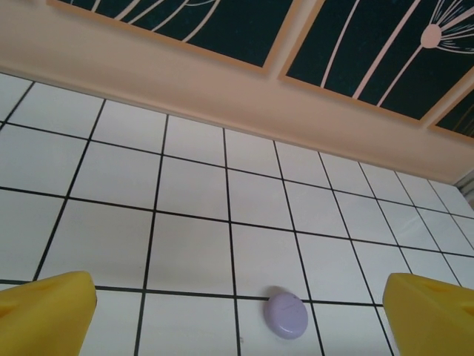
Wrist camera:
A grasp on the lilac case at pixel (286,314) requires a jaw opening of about 0.047 m.
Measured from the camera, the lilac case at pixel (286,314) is 0.316 m away.
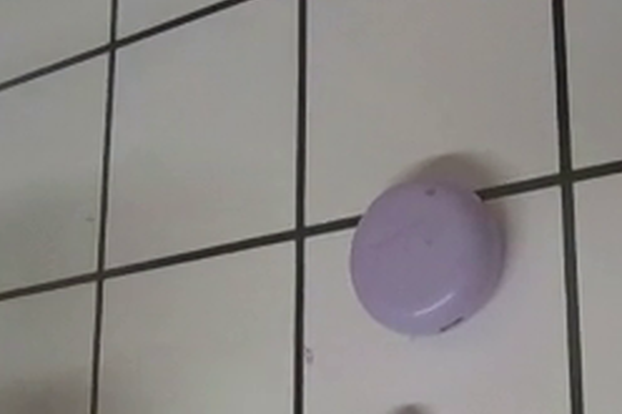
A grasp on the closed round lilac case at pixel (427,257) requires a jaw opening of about 0.048 m.
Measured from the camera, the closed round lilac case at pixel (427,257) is 0.297 m away.
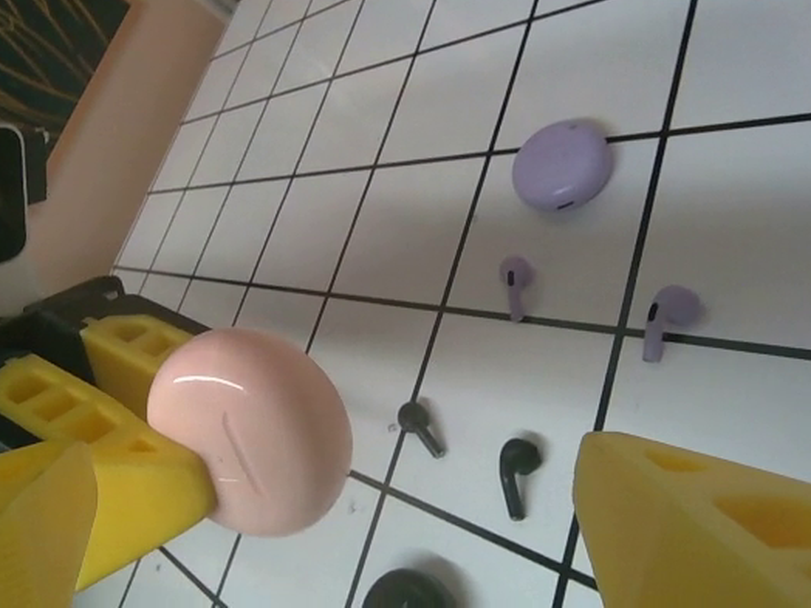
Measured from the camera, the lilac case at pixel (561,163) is 0.301 m away.
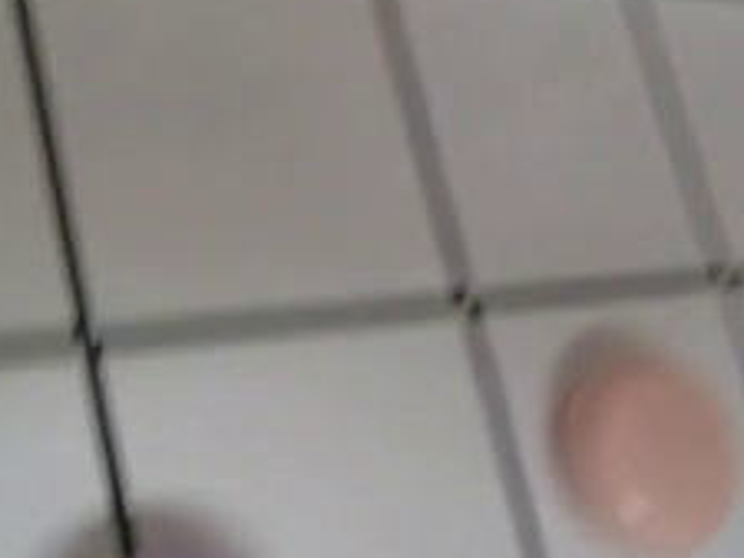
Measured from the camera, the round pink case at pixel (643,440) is 0.314 m away.
